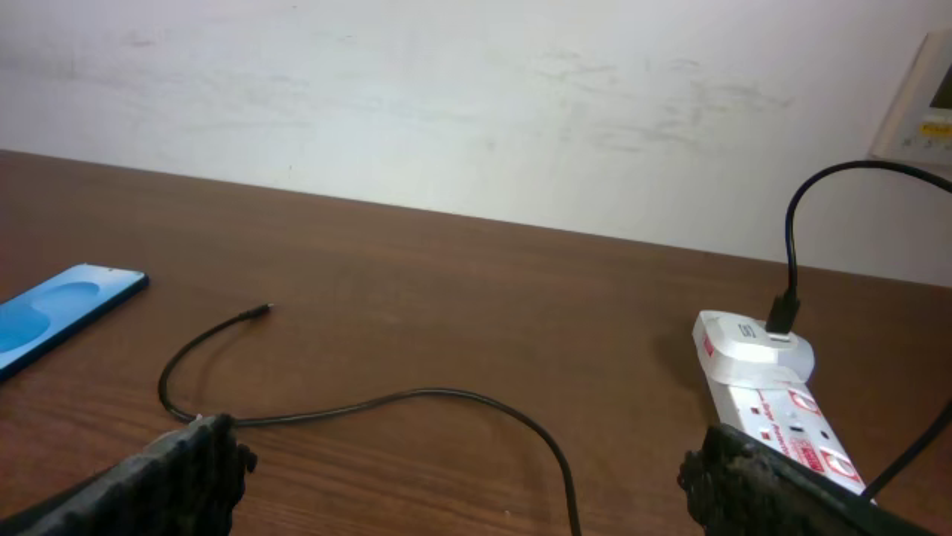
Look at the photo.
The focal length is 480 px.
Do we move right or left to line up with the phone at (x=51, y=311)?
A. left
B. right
A
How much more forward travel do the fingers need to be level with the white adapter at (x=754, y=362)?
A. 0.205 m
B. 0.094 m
A
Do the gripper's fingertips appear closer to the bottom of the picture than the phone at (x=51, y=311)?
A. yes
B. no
A
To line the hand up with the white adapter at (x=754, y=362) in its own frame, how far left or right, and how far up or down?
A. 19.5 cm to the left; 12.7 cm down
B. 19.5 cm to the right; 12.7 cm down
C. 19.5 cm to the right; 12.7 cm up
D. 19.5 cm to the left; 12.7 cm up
B
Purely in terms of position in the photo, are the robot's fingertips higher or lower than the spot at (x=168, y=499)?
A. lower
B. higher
B
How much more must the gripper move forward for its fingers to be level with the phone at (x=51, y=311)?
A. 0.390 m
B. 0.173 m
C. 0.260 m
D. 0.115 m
C
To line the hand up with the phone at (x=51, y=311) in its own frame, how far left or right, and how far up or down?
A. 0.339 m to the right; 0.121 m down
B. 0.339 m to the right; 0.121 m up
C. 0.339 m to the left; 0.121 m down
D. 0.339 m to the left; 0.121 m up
C
